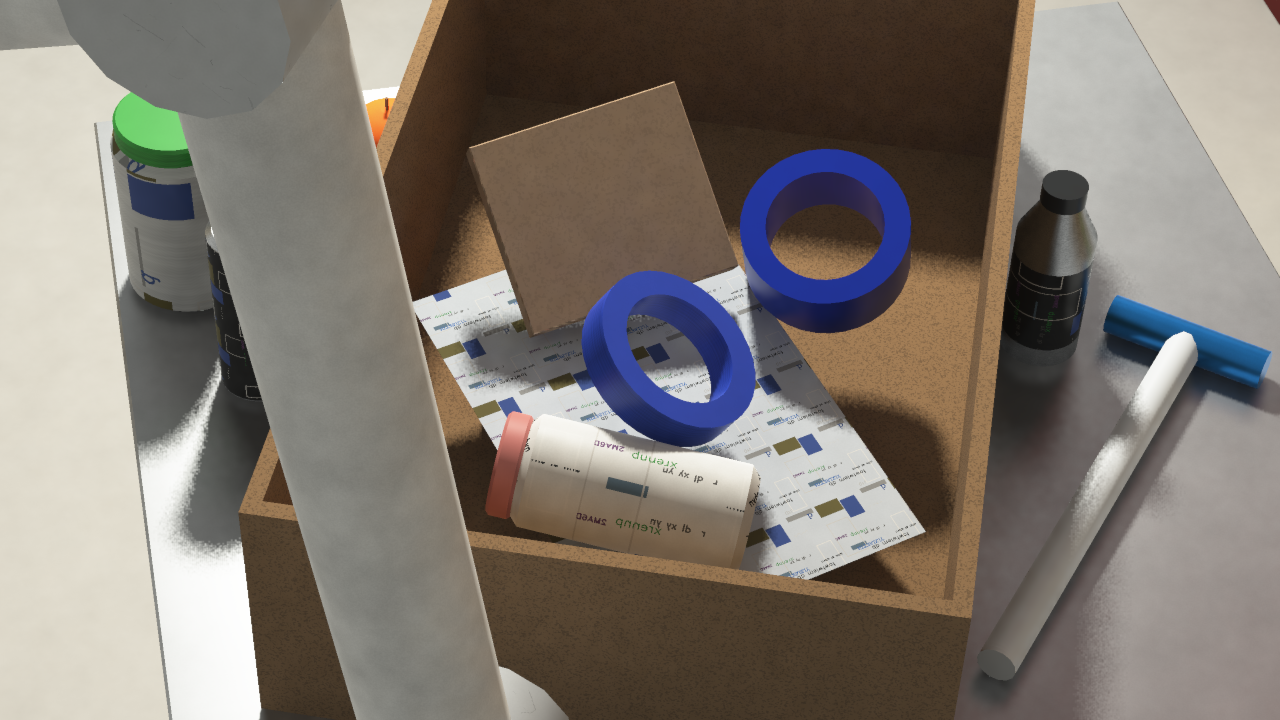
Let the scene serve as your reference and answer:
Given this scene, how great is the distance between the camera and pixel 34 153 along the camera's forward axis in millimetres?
3357

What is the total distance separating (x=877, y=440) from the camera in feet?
5.695

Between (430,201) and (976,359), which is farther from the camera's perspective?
(430,201)

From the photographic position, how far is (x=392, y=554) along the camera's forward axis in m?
1.195

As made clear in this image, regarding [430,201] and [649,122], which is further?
[430,201]

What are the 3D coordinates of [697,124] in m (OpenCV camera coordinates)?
(0.042, -0.174, 1.965)

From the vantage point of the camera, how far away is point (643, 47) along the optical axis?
1.929m

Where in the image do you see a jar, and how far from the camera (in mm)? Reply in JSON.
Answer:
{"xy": [622, 491], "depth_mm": 1546}

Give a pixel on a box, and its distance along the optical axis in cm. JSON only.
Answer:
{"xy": [600, 205], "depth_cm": 169.1}

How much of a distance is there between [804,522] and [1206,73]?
2080 mm

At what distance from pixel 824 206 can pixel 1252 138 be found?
1.686 m

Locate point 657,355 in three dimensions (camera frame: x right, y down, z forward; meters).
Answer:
(0.011, -0.003, 1.700)

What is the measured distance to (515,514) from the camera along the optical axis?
5.122 ft

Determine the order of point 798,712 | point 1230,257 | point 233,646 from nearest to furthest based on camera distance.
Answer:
point 798,712 → point 233,646 → point 1230,257

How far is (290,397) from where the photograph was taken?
1135 mm

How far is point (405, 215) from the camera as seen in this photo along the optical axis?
174.3cm

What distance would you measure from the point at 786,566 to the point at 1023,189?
450 mm

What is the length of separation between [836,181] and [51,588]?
55.06 inches

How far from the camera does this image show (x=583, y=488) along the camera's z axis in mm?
1546
